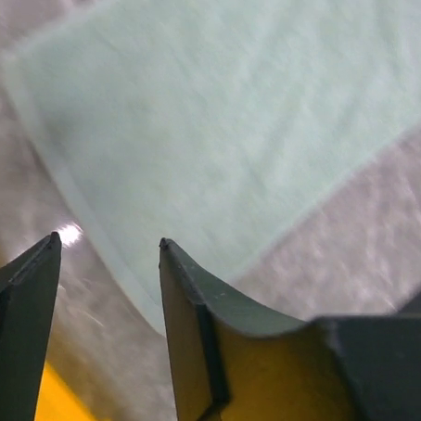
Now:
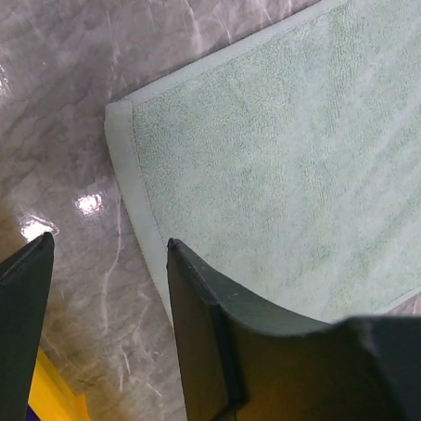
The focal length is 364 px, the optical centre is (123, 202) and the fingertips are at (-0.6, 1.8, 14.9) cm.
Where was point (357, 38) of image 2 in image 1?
out of view
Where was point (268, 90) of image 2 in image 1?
[132, 34]
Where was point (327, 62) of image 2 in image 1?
[177, 8]
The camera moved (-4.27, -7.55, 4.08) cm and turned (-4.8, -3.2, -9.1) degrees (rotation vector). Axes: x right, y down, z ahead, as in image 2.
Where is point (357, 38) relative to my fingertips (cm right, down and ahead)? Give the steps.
Same point in image 1: out of view, so can't triangulate
Depth by eye ≈ 21.6 cm
Right of the camera ≈ 14.1 cm
Down from the camera ≈ -9.9 cm
Offset = (right, down, depth) - fingertips = (14.1, -9.9, 21.6) - (-0.6, 1.8, 14.9) = (14.7, -11.7, 6.7) cm
Between the fingers? no
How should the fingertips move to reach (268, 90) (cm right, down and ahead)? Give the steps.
Same point in image 1: (132, 34)
Lens distortion: small
Corrected for the turn = (132, 34) rotated by (4.8, 3.2, 9.1) degrees = (183, 0)
Disparity in y = 0 - 90 = -90 px
Pixels from centre = 0 - 202 = -202 px
Depth = (focal length · move down - pixels from centre · move ahead) / disparity = (364 · (-7.55) - (-202) · 4.08) / (-90) = (-2748.2 - (-824.16)) / (-90) = -1924.04 / (-90) = 21.4 cm
Right of the camera = (x - centre x) · depth / focal length = (268 - 123) · 21.4 / 364 = 8.5 cm
Down from the camera = (y - centre y) · depth / focal length = (90 - 202) · 21.4 / 364 = -6.6 cm
Offset = (right, down, depth) - fingertips = (8.5, -6.6, 21.4) - (-0.6, 1.8, 14.9) = (9.1, -8.4, 6.5) cm
Between the fingers? no
